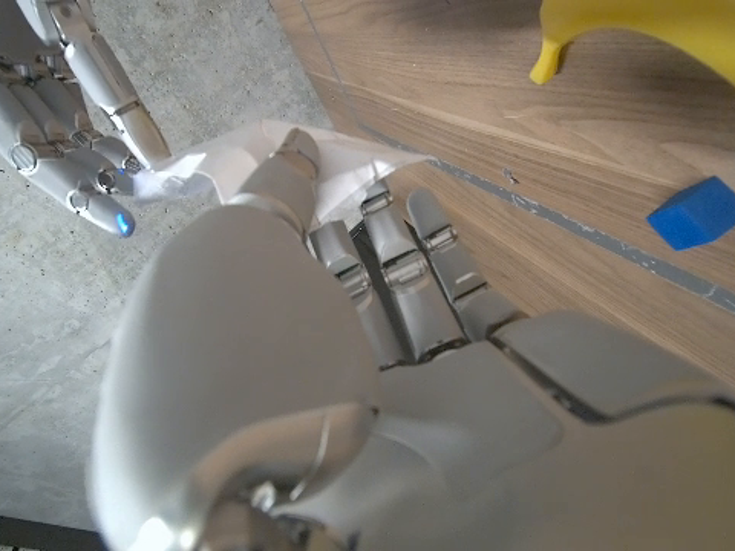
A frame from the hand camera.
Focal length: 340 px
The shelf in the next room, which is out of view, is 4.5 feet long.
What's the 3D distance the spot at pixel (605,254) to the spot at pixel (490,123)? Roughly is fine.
The direct distance between the spot at pixel (605,254) and the spot at pixel (490,123) works out to 15 cm.
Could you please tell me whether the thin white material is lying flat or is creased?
It is creased and bent rather than lying flat.
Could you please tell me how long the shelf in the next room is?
The shelf in the next room is 4.5 feet long.
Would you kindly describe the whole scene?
Two metallic robotic hands are seen from close up, with a thin white sheet-like item between them. Beyond the nearer hand is a wood-grain surface with a blue block and part of a curved yellow object, while a grey, concrete-like surface fills the left side.
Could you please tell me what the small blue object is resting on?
The small blue object is resting on a wood-grain surface.
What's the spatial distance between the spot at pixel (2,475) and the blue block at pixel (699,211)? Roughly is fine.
Measured in 3D, the distance from the spot at pixel (2,475) to the blue block at pixel (699,211) is 160 cm.
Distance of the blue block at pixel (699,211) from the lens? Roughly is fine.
The blue block at pixel (699,211) has a depth from the camera of 21 cm.
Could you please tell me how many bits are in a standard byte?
Eight bits
